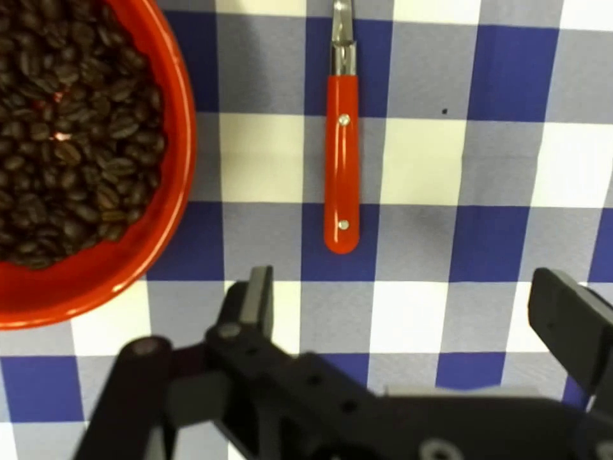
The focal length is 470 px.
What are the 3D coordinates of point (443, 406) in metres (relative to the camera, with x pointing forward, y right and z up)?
(0.093, 0.027, -0.035)

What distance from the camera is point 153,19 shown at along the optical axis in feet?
0.53

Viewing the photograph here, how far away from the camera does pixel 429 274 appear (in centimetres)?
25.4

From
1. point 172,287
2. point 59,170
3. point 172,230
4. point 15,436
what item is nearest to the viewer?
point 172,230

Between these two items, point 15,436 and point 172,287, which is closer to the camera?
point 172,287

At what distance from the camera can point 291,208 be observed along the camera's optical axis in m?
0.24

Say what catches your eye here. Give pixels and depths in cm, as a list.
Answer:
- red handle (342, 167): 22.4 cm

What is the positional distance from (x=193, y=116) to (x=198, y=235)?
8.1cm

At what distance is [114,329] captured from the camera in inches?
9.95

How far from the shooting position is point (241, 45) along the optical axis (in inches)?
8.41

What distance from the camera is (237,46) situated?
0.702 ft

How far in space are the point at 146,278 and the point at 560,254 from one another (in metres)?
0.22

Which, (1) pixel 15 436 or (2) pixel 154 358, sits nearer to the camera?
(2) pixel 154 358

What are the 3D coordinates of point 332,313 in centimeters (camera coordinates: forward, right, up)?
(25.7, 1.4, -4.6)

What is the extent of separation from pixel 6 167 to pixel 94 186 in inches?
1.62

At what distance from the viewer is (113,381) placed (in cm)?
9.9

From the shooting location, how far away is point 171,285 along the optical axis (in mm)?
247

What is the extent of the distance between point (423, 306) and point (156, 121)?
0.549ft
